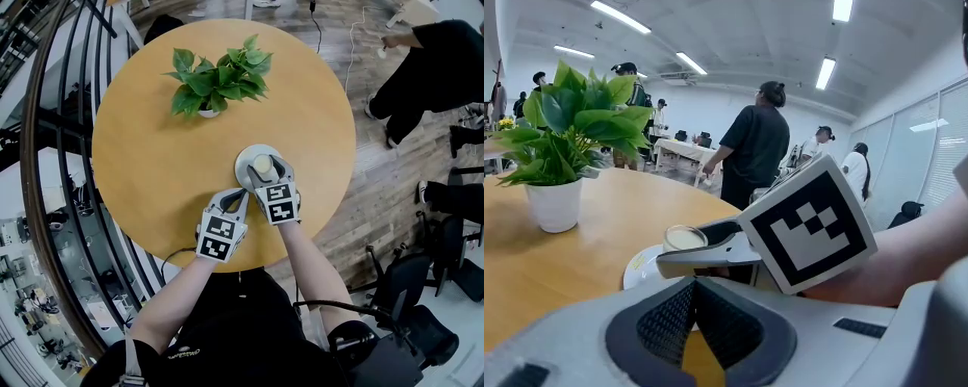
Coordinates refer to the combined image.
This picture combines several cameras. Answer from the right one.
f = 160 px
Which one's further back, the surface at column 555, row 249 or the surface at column 809, row 224?

surface at column 555, row 249

Which one's further back, the cup near column 684, row 237 or the surface at column 711, row 247?

cup near column 684, row 237

Which one's further back, the surface at column 664, row 60 or the surface at column 717, row 228?

surface at column 664, row 60

Which one's further back, the surface at column 658, row 194 or the surface at column 675, row 86?

surface at column 675, row 86

Measure the surface at column 809, row 224 to the cup near column 684, row 237, straight line. Give it in mm. Digits only.

148

